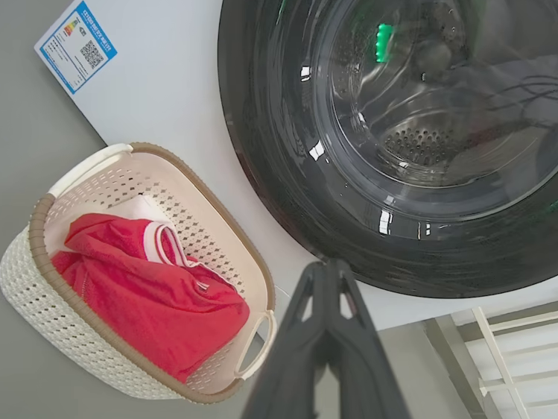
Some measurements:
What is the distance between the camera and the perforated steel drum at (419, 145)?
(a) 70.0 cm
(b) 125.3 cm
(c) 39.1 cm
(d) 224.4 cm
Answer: c
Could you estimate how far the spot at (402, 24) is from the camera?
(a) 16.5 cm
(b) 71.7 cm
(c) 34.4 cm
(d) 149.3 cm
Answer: c
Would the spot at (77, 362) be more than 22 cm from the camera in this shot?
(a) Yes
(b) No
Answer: a
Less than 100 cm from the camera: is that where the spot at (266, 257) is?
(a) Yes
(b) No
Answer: a
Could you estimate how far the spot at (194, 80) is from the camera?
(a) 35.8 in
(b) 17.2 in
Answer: b
